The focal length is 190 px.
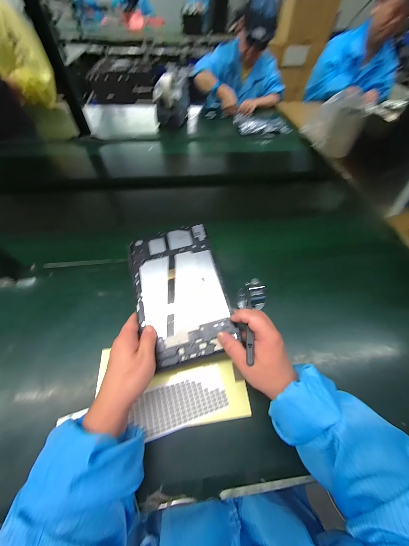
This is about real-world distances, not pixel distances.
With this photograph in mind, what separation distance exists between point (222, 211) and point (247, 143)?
0.314 meters

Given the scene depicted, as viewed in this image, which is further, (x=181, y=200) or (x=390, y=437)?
(x=181, y=200)

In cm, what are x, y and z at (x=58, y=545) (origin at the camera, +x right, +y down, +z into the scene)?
(-12.7, 23.6, 16.7)

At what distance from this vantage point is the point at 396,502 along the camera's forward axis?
0.190m

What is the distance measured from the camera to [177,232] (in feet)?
1.245

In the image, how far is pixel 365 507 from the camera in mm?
200

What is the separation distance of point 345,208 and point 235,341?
0.686m

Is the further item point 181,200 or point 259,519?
point 181,200

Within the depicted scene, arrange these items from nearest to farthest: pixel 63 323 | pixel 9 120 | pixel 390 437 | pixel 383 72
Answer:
pixel 390 437, pixel 63 323, pixel 9 120, pixel 383 72

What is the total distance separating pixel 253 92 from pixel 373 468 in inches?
55.32

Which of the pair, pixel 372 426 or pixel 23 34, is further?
pixel 23 34

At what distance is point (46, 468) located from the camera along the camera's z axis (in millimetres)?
189

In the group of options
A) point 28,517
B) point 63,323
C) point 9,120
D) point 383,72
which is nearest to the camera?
point 28,517

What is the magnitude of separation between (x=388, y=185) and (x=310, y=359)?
54.6 cm

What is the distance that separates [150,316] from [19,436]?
0.798 feet

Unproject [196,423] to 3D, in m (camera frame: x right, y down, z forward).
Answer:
(-0.012, 0.222, 0.284)

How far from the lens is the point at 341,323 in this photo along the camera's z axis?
0.762 metres

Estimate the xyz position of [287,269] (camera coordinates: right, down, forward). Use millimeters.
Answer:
(395, -16, 914)

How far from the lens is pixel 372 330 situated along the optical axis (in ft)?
2.181

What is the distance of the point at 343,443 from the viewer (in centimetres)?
21.2

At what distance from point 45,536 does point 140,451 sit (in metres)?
0.088

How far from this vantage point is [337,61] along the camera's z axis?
3.070ft

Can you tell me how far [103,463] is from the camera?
0.188 m
